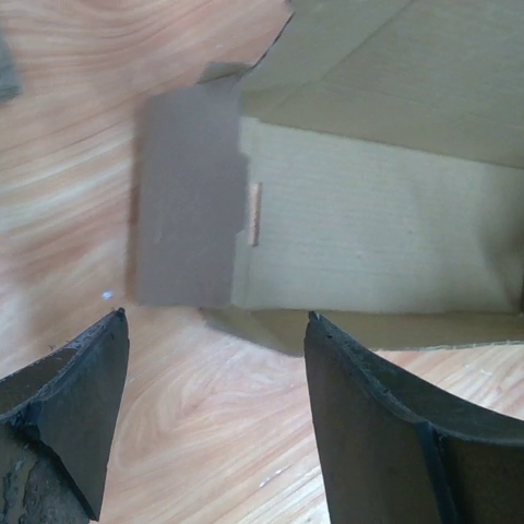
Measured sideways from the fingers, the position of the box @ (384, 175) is 8.6 cm right.
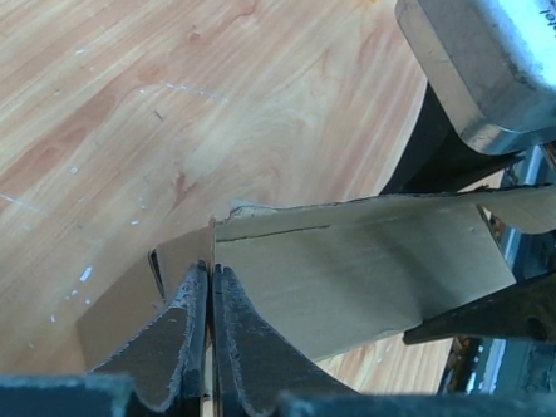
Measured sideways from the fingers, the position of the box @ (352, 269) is 5.3 cm right.
